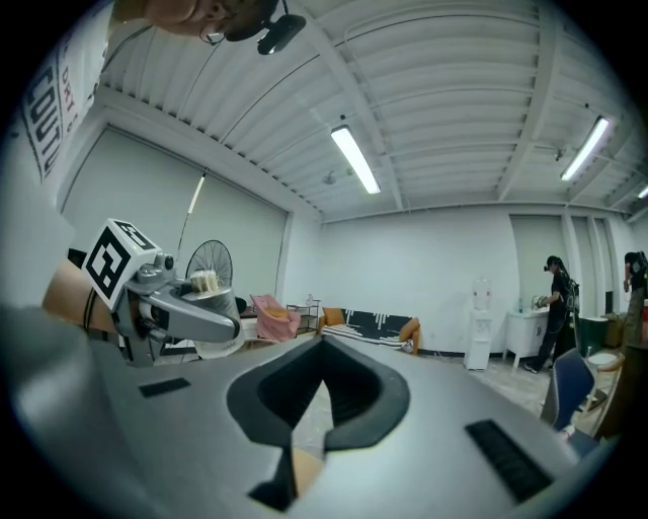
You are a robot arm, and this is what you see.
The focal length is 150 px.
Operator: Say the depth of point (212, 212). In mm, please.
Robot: 1900 mm
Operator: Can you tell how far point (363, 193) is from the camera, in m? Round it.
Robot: 2.77 m
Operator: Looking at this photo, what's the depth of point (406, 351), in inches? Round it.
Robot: 71 in
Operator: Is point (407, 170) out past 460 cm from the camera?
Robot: no
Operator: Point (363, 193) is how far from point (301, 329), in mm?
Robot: 2977 mm
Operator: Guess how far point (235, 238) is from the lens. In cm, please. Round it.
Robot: 224 cm
